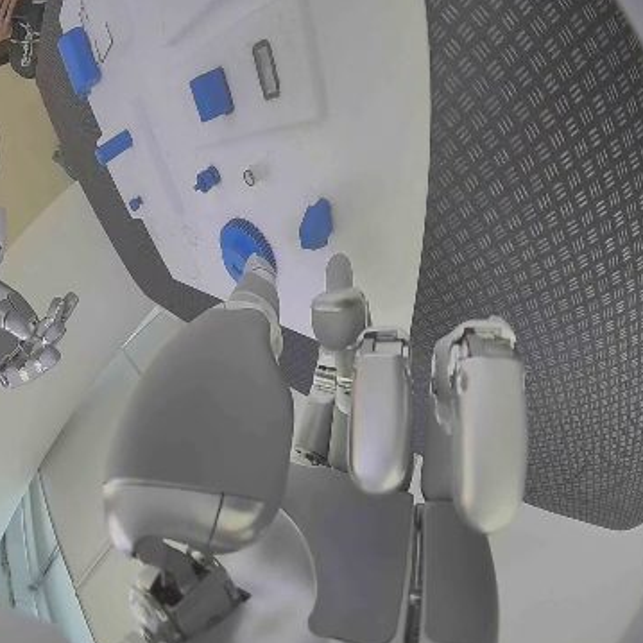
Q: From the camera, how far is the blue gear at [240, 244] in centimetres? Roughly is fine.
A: 19 centimetres
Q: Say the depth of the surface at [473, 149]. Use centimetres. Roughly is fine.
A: 9 centimetres
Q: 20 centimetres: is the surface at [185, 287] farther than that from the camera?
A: yep
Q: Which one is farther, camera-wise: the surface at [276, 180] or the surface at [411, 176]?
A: the surface at [276, 180]
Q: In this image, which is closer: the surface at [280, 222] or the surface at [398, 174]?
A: the surface at [398, 174]
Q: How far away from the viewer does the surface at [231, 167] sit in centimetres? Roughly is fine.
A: 16 centimetres
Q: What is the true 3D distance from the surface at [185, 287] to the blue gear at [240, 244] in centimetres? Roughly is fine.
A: 24 centimetres
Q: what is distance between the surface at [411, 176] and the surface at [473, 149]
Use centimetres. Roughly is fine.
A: 3 centimetres
